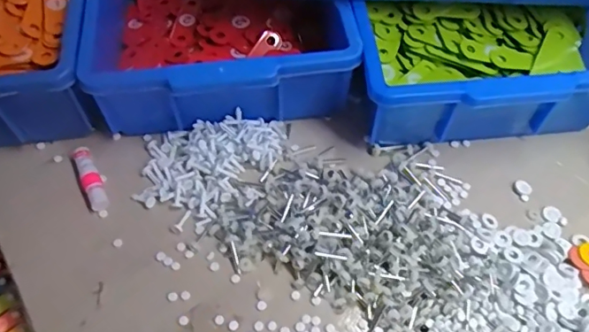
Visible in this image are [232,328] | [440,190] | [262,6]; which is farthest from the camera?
[262,6]

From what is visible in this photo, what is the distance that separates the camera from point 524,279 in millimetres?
414

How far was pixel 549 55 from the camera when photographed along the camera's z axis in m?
0.50

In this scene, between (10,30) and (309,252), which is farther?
(10,30)

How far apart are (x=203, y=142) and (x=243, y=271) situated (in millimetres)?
131

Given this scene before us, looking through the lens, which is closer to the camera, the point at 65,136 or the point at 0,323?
the point at 65,136

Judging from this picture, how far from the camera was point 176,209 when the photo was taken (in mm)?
457

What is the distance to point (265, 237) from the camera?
43.8 centimetres

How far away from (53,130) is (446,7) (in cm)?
39.5

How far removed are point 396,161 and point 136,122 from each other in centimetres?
25.2

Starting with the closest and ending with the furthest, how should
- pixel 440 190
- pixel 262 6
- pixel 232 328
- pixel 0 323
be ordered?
pixel 232 328 → pixel 440 190 → pixel 262 6 → pixel 0 323

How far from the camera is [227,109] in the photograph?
48.3cm

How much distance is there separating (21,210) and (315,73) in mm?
296

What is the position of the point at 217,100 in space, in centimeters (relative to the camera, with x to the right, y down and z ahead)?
(-7.1, -6.0, 45.8)

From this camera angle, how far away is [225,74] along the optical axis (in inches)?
16.62

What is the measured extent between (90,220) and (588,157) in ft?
1.55

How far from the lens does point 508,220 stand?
18.06 inches

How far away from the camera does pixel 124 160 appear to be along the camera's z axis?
1.600 ft

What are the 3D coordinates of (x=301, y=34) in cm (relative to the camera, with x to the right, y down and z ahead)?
(0.7, -14.6, 55.6)

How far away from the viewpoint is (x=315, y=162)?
0.48m

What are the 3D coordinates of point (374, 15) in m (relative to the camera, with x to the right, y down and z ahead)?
(0.078, -0.147, 0.493)

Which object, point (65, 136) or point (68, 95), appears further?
point (65, 136)

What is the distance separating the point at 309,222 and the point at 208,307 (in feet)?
0.35
